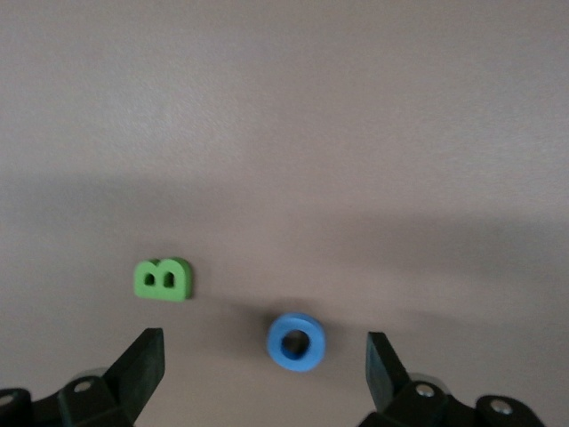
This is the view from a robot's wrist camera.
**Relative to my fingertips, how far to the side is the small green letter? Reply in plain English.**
The side offset from the fingertips to the small green letter works out to 2.5 inches to the left.

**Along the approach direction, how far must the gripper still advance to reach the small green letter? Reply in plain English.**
Ignoring sideways offset, the small green letter is ahead of the fingertips along the tool axis by 1.6 inches.

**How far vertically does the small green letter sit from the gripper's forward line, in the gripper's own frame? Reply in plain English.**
In the eye-in-hand camera, the up/down gap between the gripper's aim and the small green letter is 0.9 inches up.

